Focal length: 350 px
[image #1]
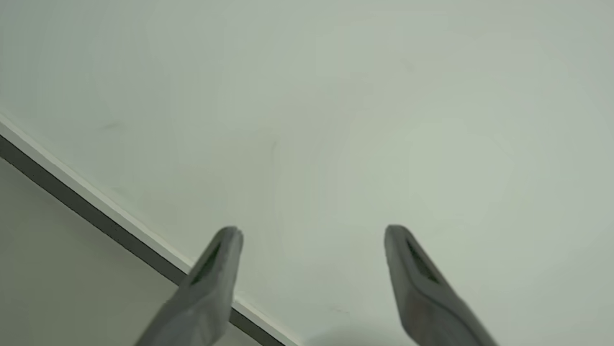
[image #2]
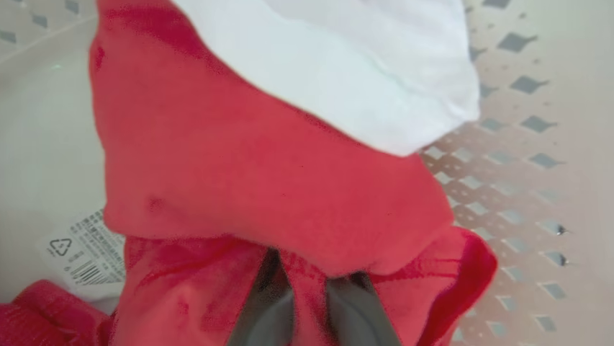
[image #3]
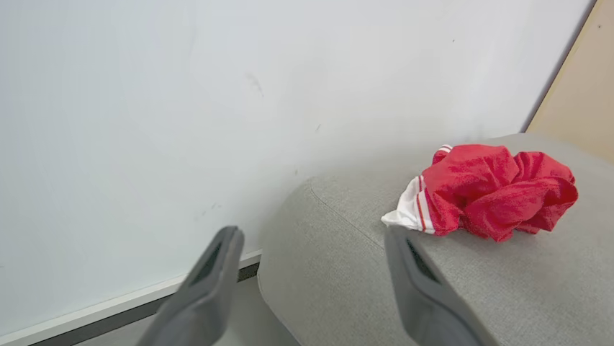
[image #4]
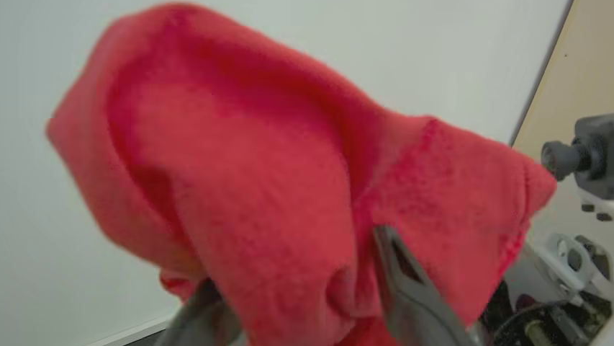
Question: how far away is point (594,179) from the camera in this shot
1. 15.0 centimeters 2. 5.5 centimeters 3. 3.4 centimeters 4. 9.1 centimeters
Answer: 1

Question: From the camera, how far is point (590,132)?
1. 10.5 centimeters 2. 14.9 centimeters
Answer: 2

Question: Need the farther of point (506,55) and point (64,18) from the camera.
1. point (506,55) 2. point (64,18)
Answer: 1

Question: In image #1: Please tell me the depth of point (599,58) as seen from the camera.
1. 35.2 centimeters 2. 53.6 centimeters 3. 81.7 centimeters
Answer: 2

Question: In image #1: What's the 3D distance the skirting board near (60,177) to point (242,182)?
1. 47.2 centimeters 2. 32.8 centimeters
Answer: 2

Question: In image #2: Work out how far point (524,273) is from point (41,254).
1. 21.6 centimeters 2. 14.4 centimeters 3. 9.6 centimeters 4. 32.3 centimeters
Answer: 1

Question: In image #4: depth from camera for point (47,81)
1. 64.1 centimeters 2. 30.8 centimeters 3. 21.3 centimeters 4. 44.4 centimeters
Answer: 4

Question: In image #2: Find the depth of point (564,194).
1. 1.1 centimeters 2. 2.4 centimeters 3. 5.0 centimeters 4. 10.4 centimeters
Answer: 4

